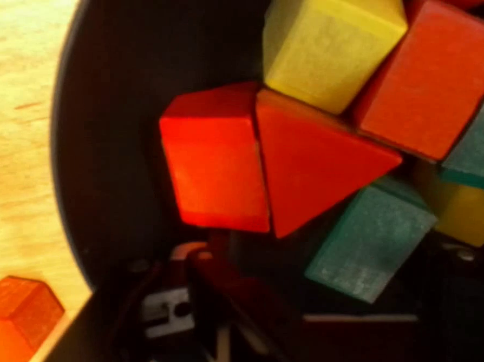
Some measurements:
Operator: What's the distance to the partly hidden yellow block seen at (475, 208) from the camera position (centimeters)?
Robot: 12.4 cm
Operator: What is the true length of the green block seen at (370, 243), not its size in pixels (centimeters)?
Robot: 4.2 cm
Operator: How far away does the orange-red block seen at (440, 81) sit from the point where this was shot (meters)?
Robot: 0.101 m
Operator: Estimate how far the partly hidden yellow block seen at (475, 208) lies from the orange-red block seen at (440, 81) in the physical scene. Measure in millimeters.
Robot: 46 mm
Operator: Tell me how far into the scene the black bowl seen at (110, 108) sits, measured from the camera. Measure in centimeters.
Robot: 10.5 cm
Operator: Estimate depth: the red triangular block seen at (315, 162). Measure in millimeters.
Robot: 110 mm
